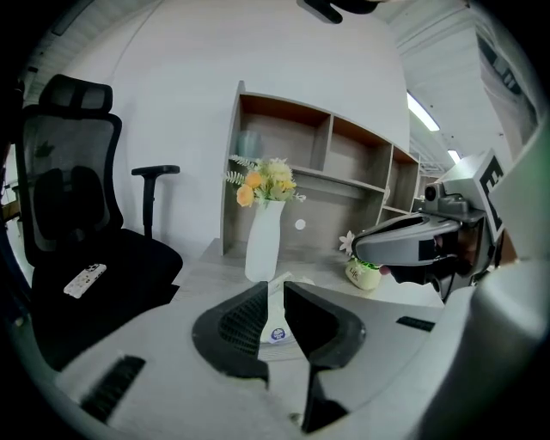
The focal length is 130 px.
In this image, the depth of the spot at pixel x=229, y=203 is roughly 47 cm.
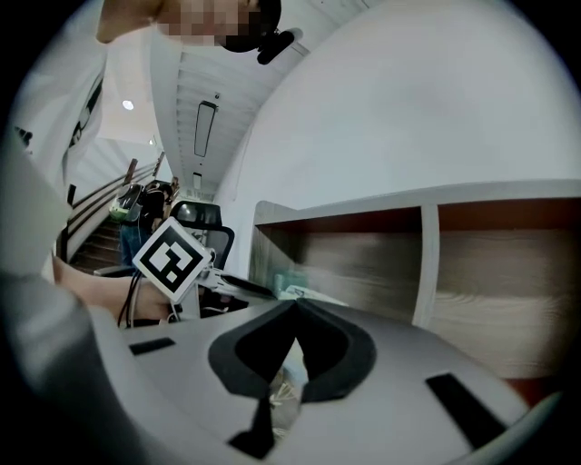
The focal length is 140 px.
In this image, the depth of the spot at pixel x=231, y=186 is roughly 149 cm.
